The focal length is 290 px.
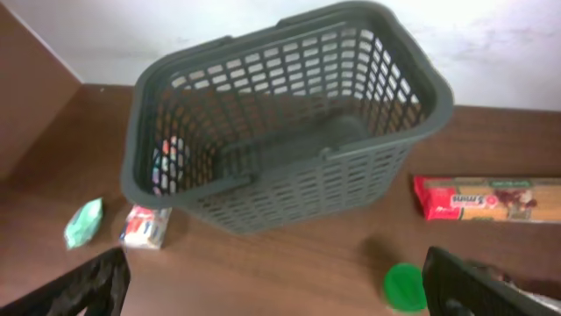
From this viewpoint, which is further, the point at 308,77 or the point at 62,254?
the point at 62,254

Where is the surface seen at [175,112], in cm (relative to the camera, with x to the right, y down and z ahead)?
(-19.5, -8.4, 54.0)

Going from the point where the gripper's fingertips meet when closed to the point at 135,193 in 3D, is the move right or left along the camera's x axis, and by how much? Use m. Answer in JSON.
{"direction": "left", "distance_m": 0.179}

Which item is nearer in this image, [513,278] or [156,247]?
[513,278]

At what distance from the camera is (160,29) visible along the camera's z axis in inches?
28.07

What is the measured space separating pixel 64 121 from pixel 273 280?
863mm

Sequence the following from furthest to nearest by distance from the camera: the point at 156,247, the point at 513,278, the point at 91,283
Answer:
the point at 156,247 > the point at 513,278 > the point at 91,283

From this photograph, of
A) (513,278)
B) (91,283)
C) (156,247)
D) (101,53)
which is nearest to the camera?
(91,283)

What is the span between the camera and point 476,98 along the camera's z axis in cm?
63.9

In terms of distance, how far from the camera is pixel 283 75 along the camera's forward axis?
1.864ft

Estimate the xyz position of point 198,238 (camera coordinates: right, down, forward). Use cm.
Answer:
(-17.0, 17.4, 60.9)

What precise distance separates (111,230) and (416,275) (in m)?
0.643

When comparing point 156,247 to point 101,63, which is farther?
point 101,63

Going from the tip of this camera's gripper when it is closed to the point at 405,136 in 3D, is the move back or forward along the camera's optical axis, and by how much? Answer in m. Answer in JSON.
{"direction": "forward", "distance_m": 0.230}

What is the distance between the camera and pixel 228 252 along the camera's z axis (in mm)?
580

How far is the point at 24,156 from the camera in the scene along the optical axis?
0.864 meters

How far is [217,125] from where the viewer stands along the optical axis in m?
0.634

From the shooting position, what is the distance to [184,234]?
620 millimetres

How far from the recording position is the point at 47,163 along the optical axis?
2.714ft

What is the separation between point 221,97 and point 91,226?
16.67 inches

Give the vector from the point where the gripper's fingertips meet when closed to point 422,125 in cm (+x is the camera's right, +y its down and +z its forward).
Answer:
(16.8, -7.2, 23.4)

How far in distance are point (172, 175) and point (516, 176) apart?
2.132ft

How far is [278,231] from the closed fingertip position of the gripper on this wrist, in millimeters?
502

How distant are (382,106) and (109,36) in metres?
0.753

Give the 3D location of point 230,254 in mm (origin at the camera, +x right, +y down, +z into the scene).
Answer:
(-95, 198, 575)

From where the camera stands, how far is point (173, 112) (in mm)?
522

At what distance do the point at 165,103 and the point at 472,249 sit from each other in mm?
604
